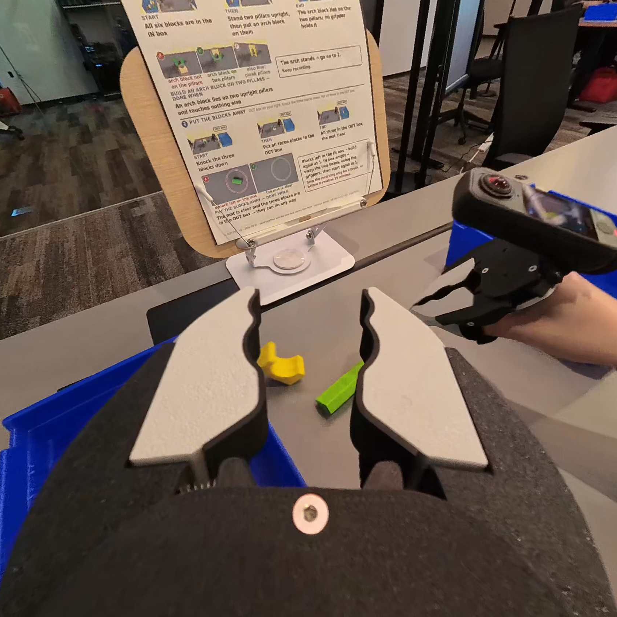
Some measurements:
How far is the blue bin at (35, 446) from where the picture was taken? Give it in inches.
12.0 inches

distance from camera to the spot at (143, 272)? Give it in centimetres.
178.4 centimetres

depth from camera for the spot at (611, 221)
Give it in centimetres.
20.3 centimetres

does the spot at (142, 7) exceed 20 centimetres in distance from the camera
yes

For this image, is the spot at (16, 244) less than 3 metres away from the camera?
yes

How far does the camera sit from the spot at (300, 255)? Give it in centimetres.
58.7 centimetres

